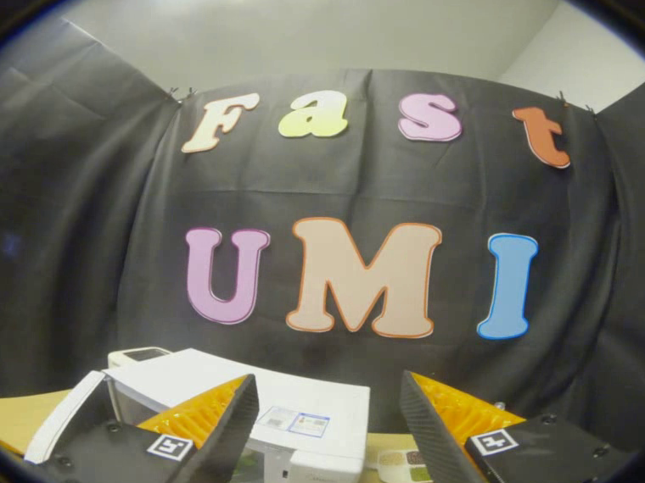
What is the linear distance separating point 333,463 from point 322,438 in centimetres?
6.5

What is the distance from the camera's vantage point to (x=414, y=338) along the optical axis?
62.6cm

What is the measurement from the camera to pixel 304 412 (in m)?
0.350

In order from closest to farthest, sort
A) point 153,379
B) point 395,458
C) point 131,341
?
point 153,379
point 395,458
point 131,341

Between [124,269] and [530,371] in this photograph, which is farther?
[124,269]

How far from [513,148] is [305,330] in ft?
2.859

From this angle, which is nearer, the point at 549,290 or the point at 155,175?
the point at 549,290

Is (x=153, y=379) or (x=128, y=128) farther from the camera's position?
(x=128, y=128)

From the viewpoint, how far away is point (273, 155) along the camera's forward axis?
0.808m

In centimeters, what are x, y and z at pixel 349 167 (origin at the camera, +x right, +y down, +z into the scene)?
(7.4, -23.9, 74.1)

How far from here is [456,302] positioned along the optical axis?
24.51 inches

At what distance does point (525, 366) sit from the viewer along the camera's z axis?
540 millimetres

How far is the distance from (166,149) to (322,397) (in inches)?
44.33

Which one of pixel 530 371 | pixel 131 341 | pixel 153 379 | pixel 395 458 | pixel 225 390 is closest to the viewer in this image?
pixel 225 390

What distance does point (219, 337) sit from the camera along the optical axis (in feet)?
2.394

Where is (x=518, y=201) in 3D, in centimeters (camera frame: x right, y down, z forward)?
(55.7, -14.4, 62.3)

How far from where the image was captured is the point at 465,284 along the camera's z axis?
2.054ft

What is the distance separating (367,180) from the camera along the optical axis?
727 millimetres

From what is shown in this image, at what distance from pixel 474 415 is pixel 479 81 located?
44.19 inches

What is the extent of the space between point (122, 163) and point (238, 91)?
566mm

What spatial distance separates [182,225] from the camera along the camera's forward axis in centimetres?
83.4

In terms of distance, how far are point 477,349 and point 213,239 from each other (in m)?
0.843

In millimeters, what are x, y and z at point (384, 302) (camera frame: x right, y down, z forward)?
(158, 174, 656)
